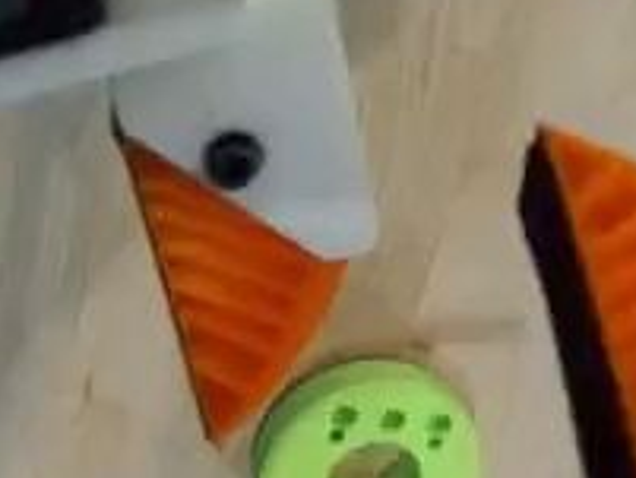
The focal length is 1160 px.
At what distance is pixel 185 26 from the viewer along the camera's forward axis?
0.176 meters

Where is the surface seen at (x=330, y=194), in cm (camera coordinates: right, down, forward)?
(0.2, -0.8, 20.6)

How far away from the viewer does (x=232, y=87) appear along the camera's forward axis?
0.190 meters

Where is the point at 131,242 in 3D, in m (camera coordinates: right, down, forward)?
(-0.067, 0.001, 0.410)

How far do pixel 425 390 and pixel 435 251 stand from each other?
52 millimetres

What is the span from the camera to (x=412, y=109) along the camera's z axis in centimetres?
41.3

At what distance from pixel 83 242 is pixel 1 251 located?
29 millimetres

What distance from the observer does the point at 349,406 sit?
448mm

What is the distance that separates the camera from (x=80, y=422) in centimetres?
44.1

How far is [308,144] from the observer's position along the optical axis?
0.654 feet

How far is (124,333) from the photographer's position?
1.403 feet

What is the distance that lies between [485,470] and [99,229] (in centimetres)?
19.9

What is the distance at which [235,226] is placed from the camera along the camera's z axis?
0.212m

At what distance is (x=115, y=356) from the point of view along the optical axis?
431 mm

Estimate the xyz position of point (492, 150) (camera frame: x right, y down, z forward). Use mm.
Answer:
(63, -33, 429)
